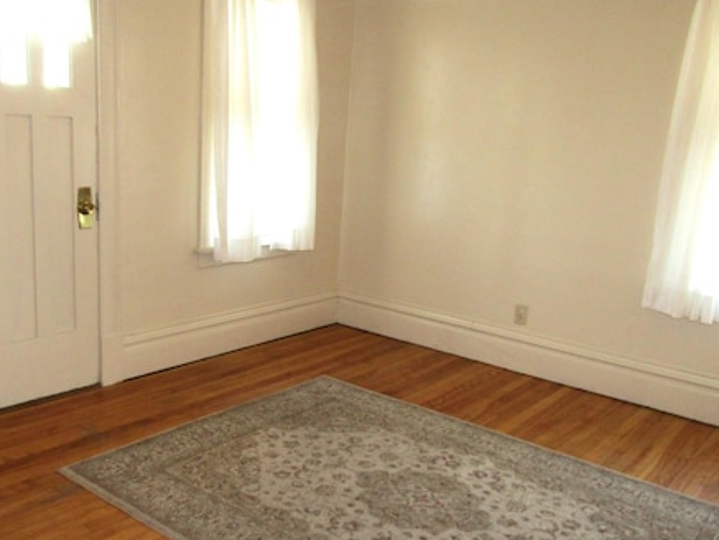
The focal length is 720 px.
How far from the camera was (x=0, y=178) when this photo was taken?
3335mm

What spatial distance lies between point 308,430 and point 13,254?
171 cm

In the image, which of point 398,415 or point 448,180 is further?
point 448,180

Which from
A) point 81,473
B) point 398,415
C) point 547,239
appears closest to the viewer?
point 81,473

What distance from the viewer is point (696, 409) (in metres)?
4.19

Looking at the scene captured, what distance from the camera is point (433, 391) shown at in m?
4.35

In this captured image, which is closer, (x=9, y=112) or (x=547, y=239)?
(x=9, y=112)

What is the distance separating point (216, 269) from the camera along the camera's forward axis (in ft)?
15.0

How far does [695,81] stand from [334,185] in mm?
2489

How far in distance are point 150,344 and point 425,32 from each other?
279 cm

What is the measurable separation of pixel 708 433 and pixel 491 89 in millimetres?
2411

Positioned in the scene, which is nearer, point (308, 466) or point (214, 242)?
point (308, 466)

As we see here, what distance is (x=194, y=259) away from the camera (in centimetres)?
440

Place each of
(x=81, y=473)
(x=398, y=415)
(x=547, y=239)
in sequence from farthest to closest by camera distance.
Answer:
1. (x=547, y=239)
2. (x=398, y=415)
3. (x=81, y=473)

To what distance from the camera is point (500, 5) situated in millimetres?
4662

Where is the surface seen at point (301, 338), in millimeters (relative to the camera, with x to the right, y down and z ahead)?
(-423, 498, 5216)

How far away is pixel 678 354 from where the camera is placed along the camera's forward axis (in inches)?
167

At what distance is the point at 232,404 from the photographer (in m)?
3.87

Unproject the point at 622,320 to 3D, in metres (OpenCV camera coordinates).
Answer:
(1.56, 0.30, 4.42)

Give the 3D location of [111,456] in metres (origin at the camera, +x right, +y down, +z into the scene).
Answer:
(-1.12, 0.84, 3.14)

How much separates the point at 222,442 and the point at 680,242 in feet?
8.68

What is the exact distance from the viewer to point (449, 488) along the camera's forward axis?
3160mm

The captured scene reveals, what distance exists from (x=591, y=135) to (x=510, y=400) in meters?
1.64
